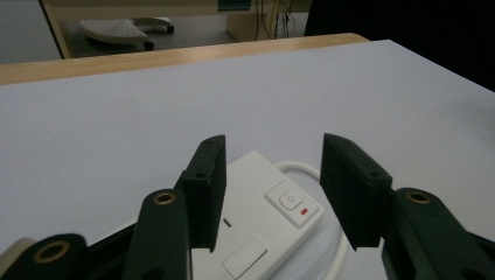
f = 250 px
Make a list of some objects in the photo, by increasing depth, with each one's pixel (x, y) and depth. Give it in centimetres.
- white power strip: [266, 216]; 18.9 cm
- white swivel chair base: [110, 30]; 154.7 cm

